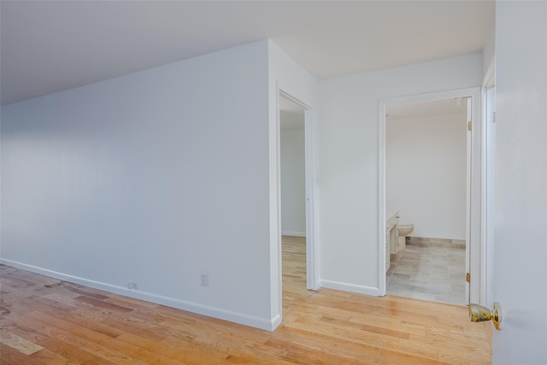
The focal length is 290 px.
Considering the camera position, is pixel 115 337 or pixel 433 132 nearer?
pixel 115 337

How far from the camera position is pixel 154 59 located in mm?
2852

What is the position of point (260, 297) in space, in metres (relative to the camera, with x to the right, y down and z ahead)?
(-0.12, 1.01, 2.55)

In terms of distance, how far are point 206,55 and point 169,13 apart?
0.72 m

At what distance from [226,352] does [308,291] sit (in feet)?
4.57

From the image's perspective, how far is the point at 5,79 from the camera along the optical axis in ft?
11.0

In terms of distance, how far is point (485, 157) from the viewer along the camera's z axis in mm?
2646

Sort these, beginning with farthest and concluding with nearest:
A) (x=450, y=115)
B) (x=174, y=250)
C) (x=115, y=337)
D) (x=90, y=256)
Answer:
(x=450, y=115), (x=90, y=256), (x=174, y=250), (x=115, y=337)

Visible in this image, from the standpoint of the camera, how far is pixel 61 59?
280 centimetres

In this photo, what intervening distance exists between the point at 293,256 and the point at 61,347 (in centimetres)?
328

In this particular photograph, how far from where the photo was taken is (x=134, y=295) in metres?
3.26

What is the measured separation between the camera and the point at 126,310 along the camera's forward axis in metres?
2.95

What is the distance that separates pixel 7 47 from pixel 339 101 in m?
3.22

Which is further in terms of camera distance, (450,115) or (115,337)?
(450,115)

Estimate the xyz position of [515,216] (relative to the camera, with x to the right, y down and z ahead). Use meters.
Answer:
(0.52, 0.07, 0.62)

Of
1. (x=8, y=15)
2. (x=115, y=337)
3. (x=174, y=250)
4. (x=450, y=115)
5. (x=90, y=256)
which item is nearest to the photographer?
(x=8, y=15)

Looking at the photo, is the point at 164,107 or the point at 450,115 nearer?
the point at 164,107

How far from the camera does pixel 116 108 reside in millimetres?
3359

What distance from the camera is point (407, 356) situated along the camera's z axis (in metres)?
2.10

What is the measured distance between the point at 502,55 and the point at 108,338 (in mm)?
3056

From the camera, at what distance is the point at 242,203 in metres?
2.63

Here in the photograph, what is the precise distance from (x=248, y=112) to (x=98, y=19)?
4.18 feet

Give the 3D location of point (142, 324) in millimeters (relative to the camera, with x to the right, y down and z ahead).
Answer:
(-1198, 1296, 2656)
